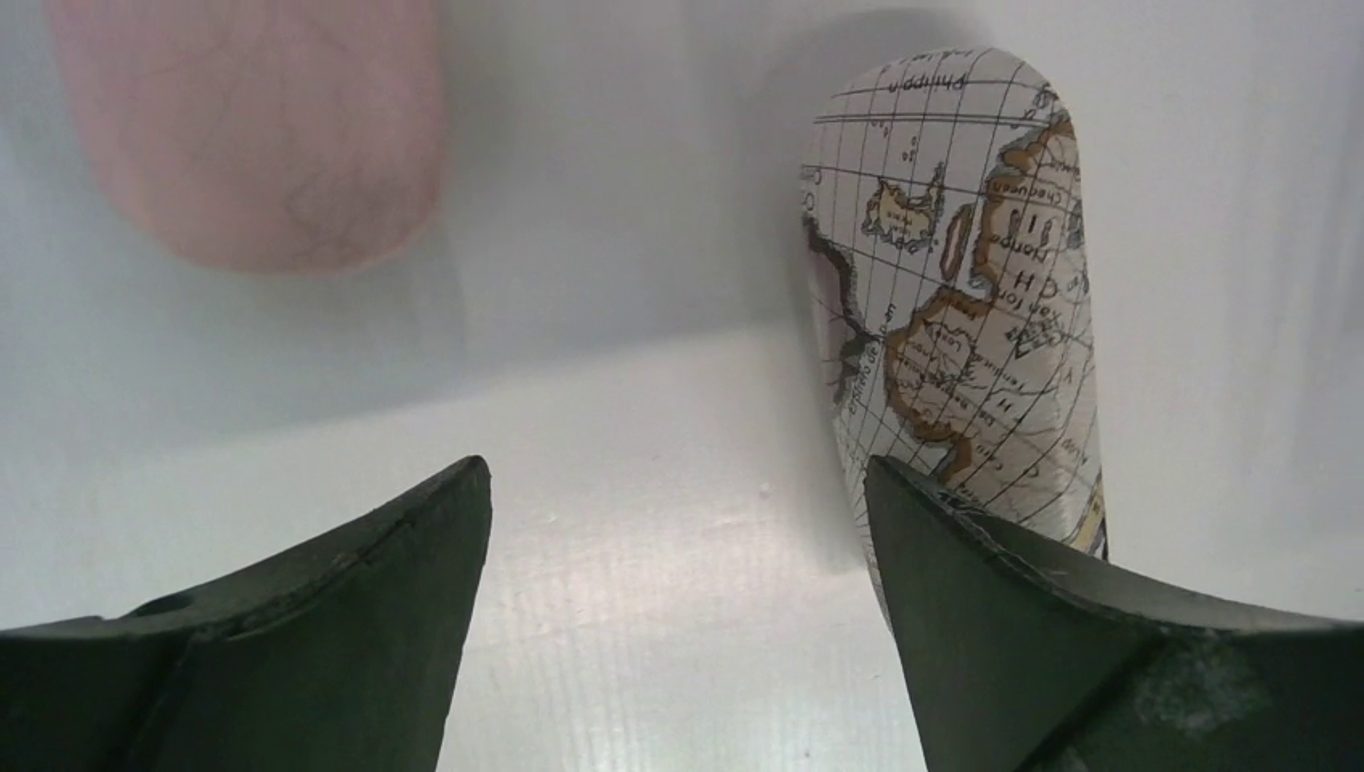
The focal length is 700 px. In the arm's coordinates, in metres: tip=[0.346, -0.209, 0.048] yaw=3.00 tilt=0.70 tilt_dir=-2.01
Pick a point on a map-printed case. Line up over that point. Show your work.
Map-printed case: pixel (967, 322)
Spot straight below the gripper: (643, 424)
Error right in the picture ≈ 0.045 m
Error up in the picture ≈ 0.035 m
Picture right, in the arm's axes = (cos(yaw), sin(yaw)) = (cos(3.00), sin(3.00)) = (-0.990, 0.141)
Picture up, in the arm's axes = (-sin(yaw), cos(yaw)) = (-0.141, -0.990)
Move = error right × picture right + error up × picture up = 0.045 × (-0.990, 0.141) + 0.035 × (-0.141, -0.990) = (-0.049, -0.028) m
Goal = tip + move = (0.346, -0.209) + (-0.049, -0.028) = (0.297, -0.237) m
Length of the move = √((-0.049)² + (-0.028)²) = 0.056 m
Lined up to begin with (within 0.02 m)? 0.056 ≥ 0.02, so no
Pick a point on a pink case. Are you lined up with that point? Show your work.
Pink case: pixel (256, 129)
Spot straight below the gripper: (643, 424)
Error right in the picture ≈ -0.084 m
Error up in the picture ≈ 0.072 m
Picture right, in the arm's axes = (cos(yaw), sin(yaw)) = (cos(3.00), sin(3.00)) = (-0.990, 0.141)
Picture up, in the arm's axes = (-sin(yaw), cos(yaw)) = (-0.141, -0.990)
Move = error right × picture right + error up × picture up = -0.084 × (-0.990, 0.141) + 0.072 × (-0.141, -0.990) = (0.073, -0.083) m
Goal = tip + move = (0.346, -0.209) + (0.073, -0.083) = (0.419, -0.292) m
Length of the move = √(0.073² + (-0.083)²) = 0.111 m
Lined up (within 0.02 m)? 0.111 ≥ 0.02, so no
